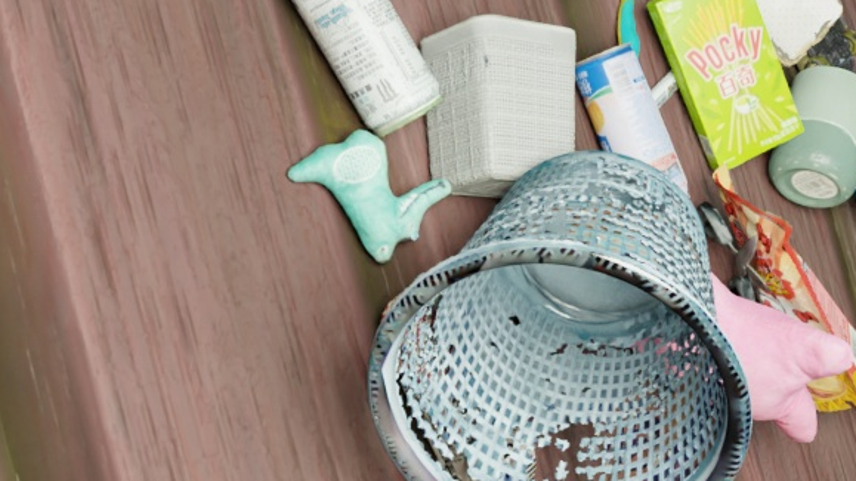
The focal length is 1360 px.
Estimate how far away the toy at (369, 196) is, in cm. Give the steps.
Endpoints: (321, 146), (418, 238)
Physical size ≈ 9.1 cm
Size in pixels = sqrt((418 - 321)^2 + (238 - 146)^2) = 134 px
Depth = focal length * physical size / size in pixels = 1360 * 9.1 / 134 = 92.4 cm
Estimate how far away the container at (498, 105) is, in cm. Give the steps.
Endpoints: (494, 14), (494, 197)
Physical size ≈ 13.3 cm
Size in pixels = 197 - 14 = 183 px
Depth = focal length * physical size / size in pixels = 1360 * 13.3 / 183 = 98.8 cm
